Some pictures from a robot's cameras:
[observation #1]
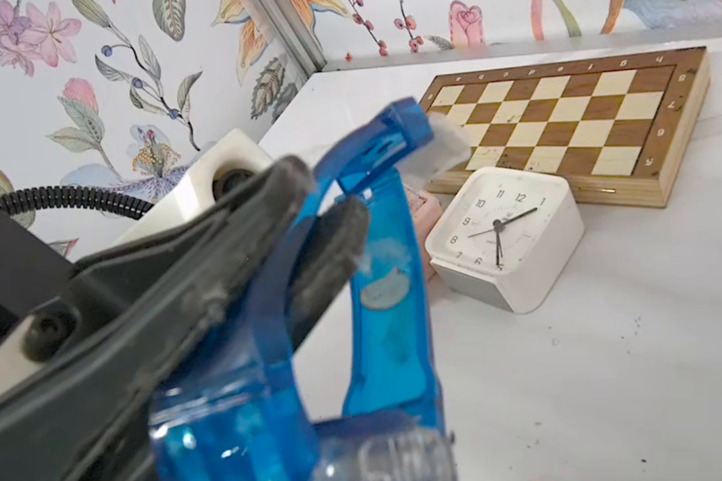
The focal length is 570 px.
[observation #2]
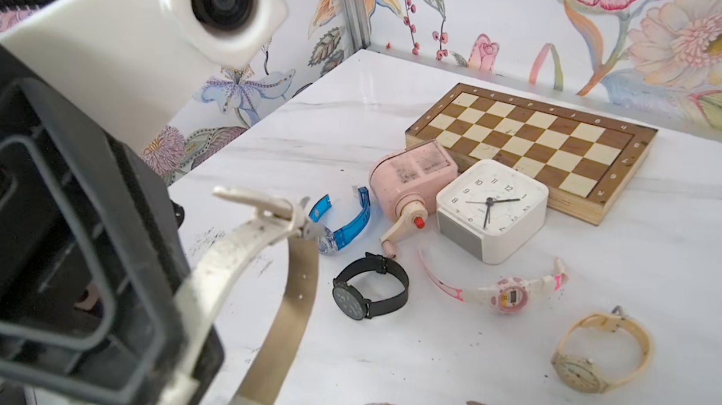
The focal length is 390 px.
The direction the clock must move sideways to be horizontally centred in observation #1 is left.
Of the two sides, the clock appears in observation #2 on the right.
